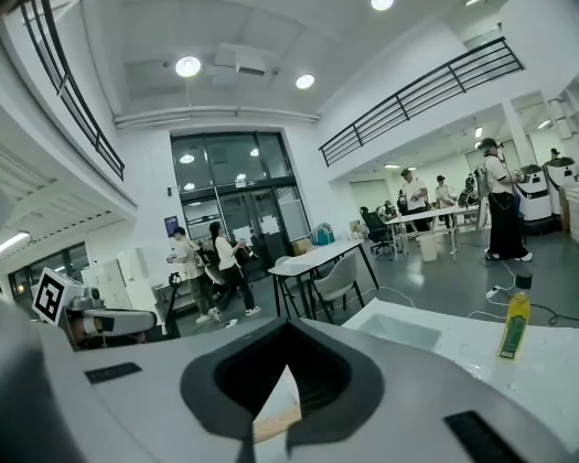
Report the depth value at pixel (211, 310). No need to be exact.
I'd estimate 2.6 meters.
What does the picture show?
A wide-angle view from a robot's gripper of a bright, high-ceilinged room with white walls, where several people stand or walk among tables, chairs and equipment.
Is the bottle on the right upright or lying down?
The bottle is standing upright.
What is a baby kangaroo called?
A joey
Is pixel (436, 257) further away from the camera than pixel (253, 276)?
no
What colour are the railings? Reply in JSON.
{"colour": "black"}
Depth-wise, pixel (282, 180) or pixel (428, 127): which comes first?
Pixel (428, 127), I think.
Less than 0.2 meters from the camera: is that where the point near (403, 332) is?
no
